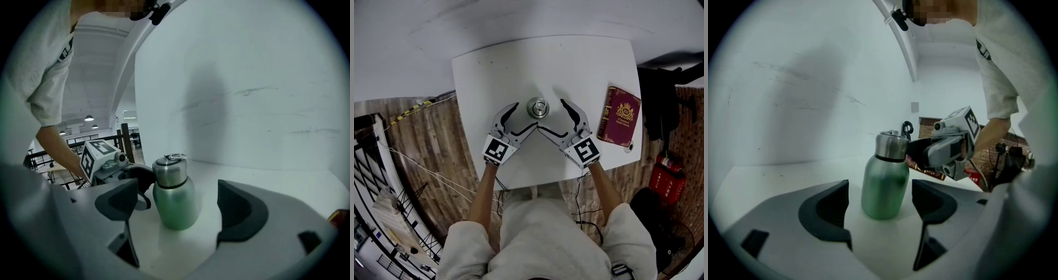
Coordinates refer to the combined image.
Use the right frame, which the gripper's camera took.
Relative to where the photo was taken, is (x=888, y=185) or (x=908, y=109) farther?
(x=908, y=109)

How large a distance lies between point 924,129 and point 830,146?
184.2cm

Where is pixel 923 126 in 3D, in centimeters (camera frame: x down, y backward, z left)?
(-30.5, -174.1, -89.9)

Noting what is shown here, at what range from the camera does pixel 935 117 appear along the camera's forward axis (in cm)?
146.4

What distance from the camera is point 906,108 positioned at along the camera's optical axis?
124.1 centimetres

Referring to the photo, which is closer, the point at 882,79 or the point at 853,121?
the point at 853,121

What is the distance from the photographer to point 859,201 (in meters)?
0.14

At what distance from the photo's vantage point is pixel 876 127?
57.8 centimetres

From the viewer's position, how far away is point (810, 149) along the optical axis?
9.21 inches

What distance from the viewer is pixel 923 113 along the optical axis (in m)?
1.56

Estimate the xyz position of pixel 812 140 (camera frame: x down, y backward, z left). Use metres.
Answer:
(0.003, -0.239, 0.248)

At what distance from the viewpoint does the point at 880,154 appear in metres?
0.11

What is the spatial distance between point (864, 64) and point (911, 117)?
1453 millimetres

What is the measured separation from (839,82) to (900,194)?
1.397 ft

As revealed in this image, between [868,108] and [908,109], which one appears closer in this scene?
[868,108]

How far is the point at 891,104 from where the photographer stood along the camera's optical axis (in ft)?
2.50

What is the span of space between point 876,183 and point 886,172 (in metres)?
0.02
